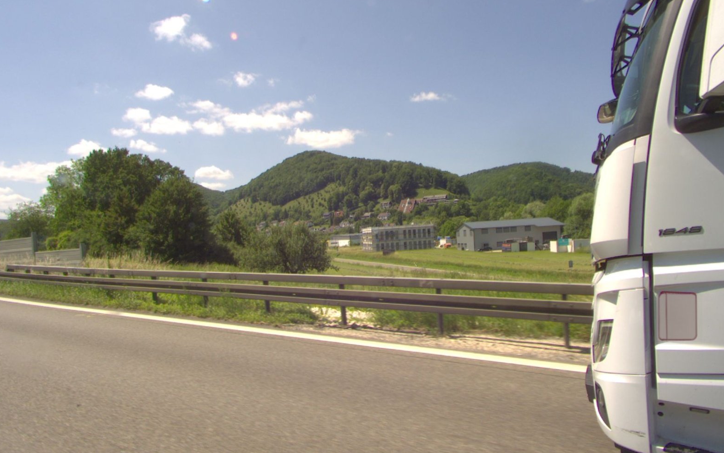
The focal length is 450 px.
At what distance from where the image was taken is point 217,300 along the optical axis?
35.9ft

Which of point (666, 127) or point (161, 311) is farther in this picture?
point (161, 311)

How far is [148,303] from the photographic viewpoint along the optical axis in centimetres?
1091

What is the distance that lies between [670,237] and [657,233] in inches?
2.8

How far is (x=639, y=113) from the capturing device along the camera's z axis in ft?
15.4

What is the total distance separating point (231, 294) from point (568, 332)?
664 centimetres

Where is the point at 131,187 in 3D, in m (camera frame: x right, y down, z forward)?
(-32.41, -5.27, 62.58)

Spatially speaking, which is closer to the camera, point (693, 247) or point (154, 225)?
point (693, 247)

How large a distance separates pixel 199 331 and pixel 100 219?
190 ft

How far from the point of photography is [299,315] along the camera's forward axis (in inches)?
370

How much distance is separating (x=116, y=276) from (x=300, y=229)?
36473mm

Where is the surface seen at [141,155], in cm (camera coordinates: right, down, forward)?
(-3328, -1034, 6747)

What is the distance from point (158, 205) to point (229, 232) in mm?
22842

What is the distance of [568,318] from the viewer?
665cm

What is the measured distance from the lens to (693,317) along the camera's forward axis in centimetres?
260

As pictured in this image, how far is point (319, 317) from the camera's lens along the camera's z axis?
9.55 metres

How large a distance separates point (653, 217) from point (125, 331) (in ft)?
27.2

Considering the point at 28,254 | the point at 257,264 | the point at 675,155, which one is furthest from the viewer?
the point at 257,264

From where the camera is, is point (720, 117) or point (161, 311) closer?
point (720, 117)

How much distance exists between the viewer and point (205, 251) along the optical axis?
53.2 m

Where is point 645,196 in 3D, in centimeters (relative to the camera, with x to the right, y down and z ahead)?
(171, -17, 283)

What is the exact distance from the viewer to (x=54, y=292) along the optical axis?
13351 millimetres

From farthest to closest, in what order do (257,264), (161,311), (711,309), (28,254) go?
1. (257,264)
2. (28,254)
3. (161,311)
4. (711,309)
